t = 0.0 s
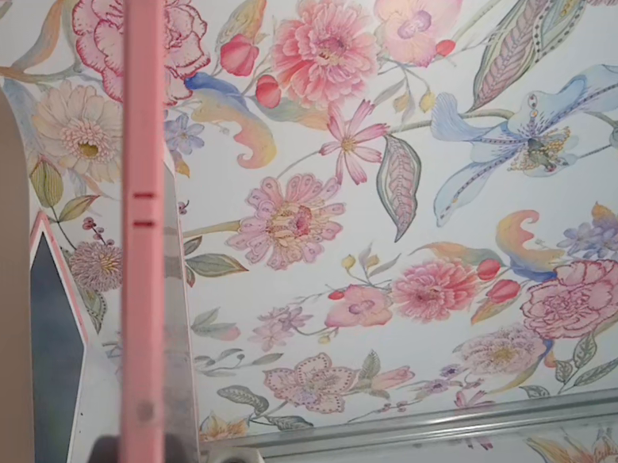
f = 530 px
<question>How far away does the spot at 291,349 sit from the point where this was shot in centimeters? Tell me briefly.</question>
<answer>The spot at 291,349 sits about 87.8 cm away.</answer>
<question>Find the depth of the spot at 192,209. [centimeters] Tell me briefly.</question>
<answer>Approximately 65.1 cm.</answer>
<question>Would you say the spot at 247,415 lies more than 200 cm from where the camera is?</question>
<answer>no</answer>
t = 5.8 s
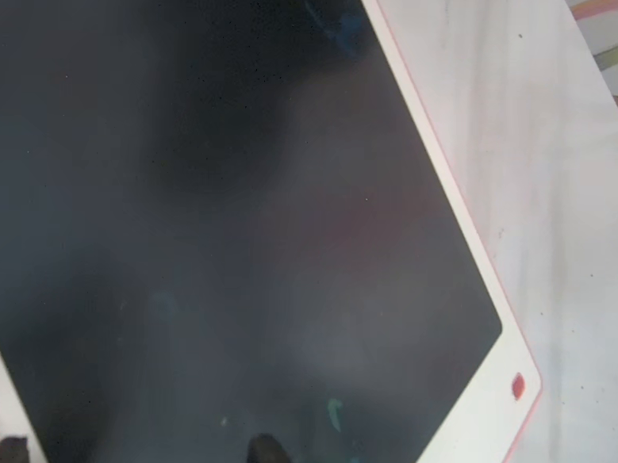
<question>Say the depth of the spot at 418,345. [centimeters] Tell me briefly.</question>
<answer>Roughly 19.6 cm from the viewpoint.</answer>
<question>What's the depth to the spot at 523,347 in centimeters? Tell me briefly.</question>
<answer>Depth: 25.1 cm.</answer>
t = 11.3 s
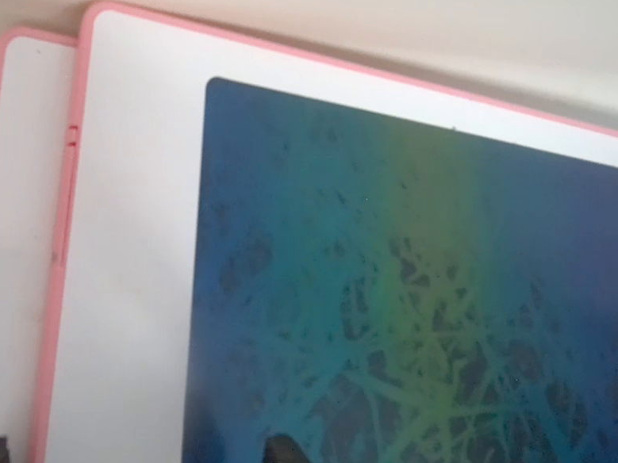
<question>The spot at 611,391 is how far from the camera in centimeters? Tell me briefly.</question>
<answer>The depth is 17.5 cm.</answer>
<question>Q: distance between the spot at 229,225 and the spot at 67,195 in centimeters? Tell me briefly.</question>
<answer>They're about 3.5 cm apart.</answer>
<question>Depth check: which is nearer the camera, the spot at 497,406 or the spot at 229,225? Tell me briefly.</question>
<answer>The spot at 229,225 sits closer.</answer>
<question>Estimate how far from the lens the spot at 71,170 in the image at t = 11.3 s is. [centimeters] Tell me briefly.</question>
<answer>I'd estimate 9.7 cm.</answer>
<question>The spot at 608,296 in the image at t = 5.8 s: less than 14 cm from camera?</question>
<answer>no</answer>
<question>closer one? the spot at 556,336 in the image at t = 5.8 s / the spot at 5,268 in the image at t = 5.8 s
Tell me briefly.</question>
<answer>It looks like the spot at 5,268 in the image at t = 5.8 s is nearer.</answer>
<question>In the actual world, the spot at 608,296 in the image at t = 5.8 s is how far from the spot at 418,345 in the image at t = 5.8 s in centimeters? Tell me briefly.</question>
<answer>Approximately 17.1 cm.</answer>
